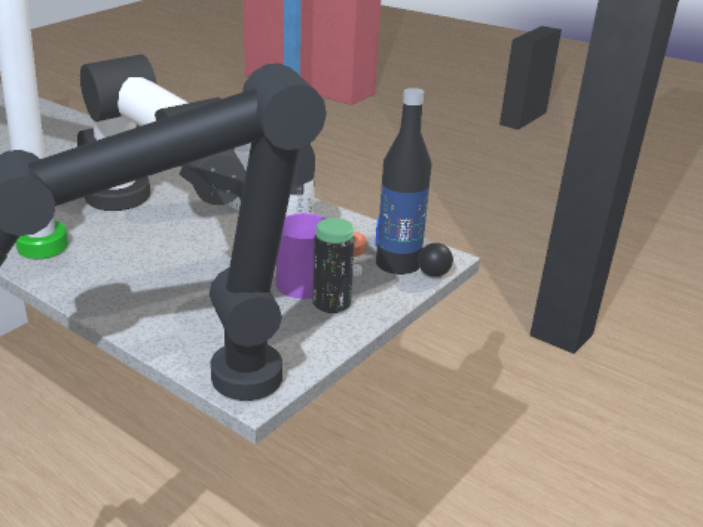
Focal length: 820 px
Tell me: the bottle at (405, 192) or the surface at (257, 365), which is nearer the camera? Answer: the surface at (257, 365)
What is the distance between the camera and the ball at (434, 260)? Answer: approx. 1.36 m
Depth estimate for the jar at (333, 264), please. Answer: approx. 1.24 m
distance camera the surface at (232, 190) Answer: approx. 1.21 m
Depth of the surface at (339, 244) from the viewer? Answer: approx. 1.22 m
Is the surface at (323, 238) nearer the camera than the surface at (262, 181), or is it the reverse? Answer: the surface at (262, 181)
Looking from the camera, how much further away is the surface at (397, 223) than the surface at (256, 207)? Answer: approx. 0.37 m
